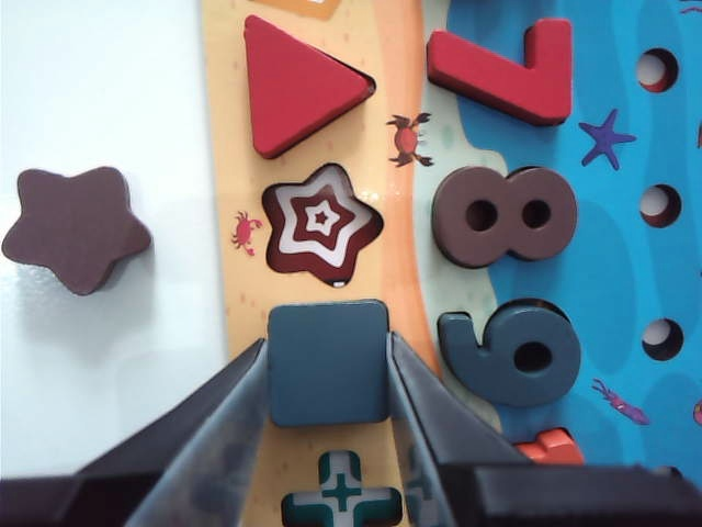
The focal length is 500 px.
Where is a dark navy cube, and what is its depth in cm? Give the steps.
Position in the image: (327, 367)
Edge pixels: (326, 303), (331, 423)
Size in the image = sqrt((331 - 326)^2 + (423 - 303)^2) = 120 px
True size: about 2.7 cm
Depth = focal length * true size / size in the image = 500 * 2.7 / 120 = 11.2 cm
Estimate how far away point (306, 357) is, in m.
0.11
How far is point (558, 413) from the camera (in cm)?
15.6
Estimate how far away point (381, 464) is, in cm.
14.8
